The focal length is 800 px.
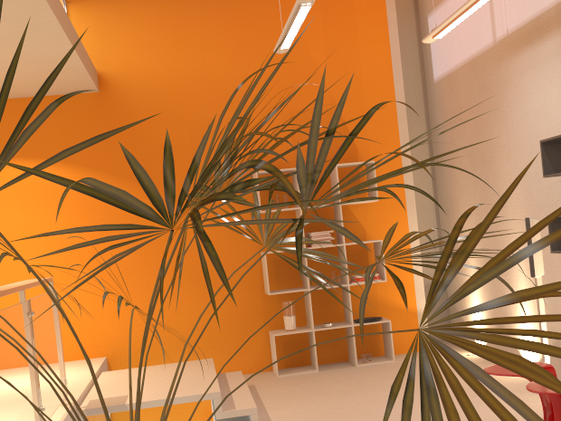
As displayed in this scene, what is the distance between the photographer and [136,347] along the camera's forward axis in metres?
7.96

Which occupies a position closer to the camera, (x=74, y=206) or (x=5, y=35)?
(x=5, y=35)

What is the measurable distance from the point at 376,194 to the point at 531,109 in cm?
207

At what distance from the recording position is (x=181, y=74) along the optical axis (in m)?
8.12

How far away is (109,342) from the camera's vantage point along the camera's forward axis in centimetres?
794

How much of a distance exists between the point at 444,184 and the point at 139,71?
10.9 ft

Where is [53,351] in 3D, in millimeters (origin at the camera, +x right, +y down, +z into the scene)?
(-1470, 918, 5241)

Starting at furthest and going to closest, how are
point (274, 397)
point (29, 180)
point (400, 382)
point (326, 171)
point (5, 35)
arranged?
1. point (29, 180)
2. point (274, 397)
3. point (5, 35)
4. point (326, 171)
5. point (400, 382)

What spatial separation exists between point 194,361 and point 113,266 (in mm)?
1363

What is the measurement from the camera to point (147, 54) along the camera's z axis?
809cm

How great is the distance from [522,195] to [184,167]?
11.0 ft

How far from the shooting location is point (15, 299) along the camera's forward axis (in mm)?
7853

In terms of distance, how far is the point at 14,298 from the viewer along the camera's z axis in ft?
25.8

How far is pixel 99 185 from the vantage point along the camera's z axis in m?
1.71

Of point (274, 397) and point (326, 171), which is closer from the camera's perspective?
point (326, 171)

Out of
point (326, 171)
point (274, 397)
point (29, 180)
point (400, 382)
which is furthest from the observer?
point (29, 180)

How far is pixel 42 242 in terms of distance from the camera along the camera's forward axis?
7.90 meters

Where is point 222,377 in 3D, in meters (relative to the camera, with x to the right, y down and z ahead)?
(-0.53, 1.50, 7.21)

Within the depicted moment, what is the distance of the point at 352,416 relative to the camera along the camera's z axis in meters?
5.83

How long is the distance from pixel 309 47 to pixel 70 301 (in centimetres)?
349

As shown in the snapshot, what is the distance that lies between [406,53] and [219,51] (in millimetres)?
2148

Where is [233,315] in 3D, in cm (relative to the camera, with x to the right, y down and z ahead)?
(-47, 106, 809)

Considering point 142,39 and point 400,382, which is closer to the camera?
point 400,382
